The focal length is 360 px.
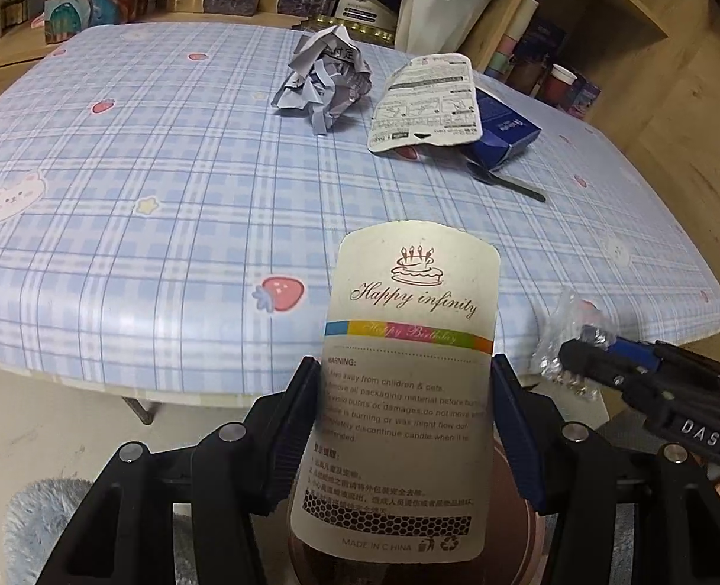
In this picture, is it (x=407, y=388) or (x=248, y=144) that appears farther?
(x=248, y=144)

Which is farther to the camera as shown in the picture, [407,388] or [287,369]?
[287,369]

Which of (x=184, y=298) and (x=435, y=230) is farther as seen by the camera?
(x=184, y=298)

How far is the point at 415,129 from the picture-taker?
1.015ft

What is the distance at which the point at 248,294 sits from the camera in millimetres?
201

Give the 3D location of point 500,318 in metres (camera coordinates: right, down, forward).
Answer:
(0.098, 0.019, 0.241)

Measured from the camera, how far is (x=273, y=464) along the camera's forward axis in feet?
0.24

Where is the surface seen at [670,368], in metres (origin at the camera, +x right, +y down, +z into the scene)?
(0.194, 0.054, 0.165)

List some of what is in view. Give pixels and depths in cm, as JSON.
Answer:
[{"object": "candle packaging card", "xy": [410, 359], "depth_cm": 10.1}, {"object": "printed backing card", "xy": [428, 102], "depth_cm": 32.9}, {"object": "dark thin utensil", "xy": [514, 183], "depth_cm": 36.1}, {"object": "crumpled paper wad", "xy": [323, 78], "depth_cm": 27.3}, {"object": "blue box", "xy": [501, 126], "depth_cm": 35.1}, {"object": "plaid-covered table", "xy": [167, 158], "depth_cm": 24.5}]

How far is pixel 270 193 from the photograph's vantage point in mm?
252

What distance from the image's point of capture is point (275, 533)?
49.7 cm

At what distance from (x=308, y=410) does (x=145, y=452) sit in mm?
49

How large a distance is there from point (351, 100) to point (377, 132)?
42mm

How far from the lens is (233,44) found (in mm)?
407

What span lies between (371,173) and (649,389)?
26.1 centimetres

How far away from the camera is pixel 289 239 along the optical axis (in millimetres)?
232

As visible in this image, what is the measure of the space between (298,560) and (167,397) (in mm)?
179

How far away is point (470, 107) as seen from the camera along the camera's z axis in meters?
0.31
